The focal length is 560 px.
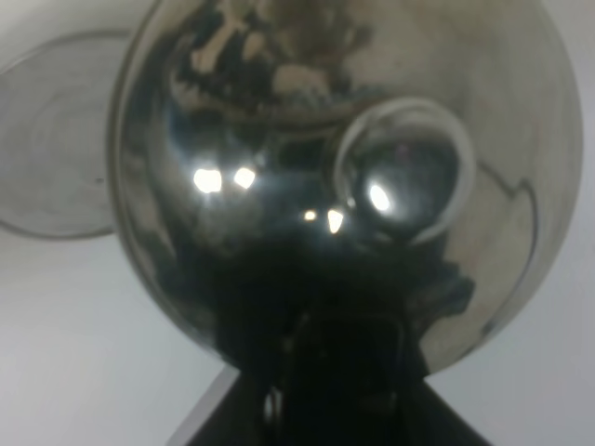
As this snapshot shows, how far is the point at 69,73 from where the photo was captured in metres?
0.181

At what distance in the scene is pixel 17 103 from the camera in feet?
0.591

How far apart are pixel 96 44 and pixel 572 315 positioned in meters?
0.271

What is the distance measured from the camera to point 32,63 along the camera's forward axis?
17.4 cm

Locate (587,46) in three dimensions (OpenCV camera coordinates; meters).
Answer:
(0.154, -0.095, 0.298)

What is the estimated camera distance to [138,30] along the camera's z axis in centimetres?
18.2

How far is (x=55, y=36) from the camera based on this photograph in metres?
0.172

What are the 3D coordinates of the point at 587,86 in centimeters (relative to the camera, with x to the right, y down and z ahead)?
(15.3, -7.4, 29.7)

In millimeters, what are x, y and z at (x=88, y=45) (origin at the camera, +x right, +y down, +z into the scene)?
(-65, -57, 178)

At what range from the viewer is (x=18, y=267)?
23.3cm

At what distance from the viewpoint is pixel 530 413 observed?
313 mm

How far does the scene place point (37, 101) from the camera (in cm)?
18.3

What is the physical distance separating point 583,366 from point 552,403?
2.6cm

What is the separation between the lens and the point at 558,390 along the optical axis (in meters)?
0.311
